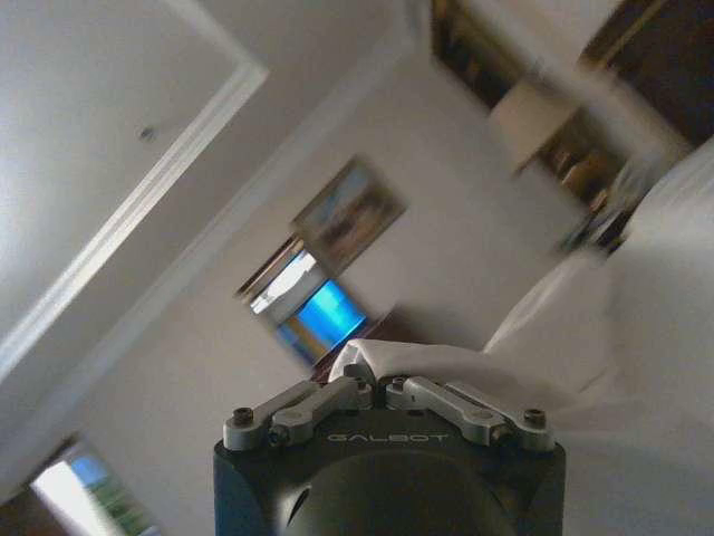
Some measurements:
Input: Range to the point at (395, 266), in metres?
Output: 3.00 m, roughly.
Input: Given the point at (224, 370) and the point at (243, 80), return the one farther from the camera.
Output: The farther one is the point at (224, 370).
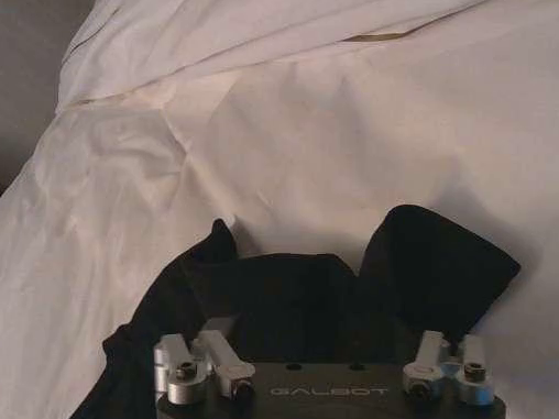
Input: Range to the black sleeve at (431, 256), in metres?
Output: 0.20 m, roughly.
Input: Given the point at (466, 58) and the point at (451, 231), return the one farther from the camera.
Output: The farther one is the point at (466, 58).
